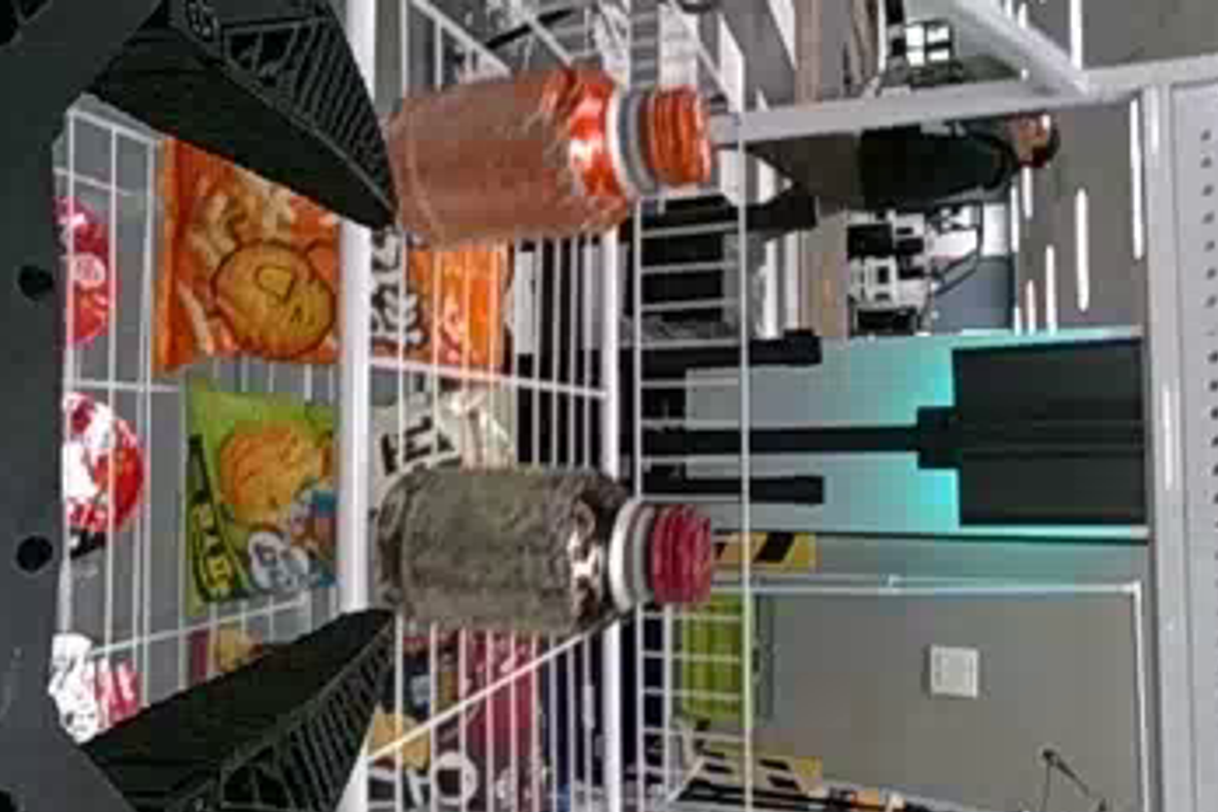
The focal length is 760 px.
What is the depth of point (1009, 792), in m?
1.907
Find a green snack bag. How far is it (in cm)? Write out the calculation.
Location: (260, 439)
Edge pixels: (260, 397), (260, 593)
Span in the image = 593 - 397 = 196 px
Real span ≈ 13.2 cm
Distance = focal length · real span / span in the image = 760 · 13.2 / 196 = 51.2 cm
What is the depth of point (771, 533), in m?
2.150
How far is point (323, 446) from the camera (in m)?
0.515
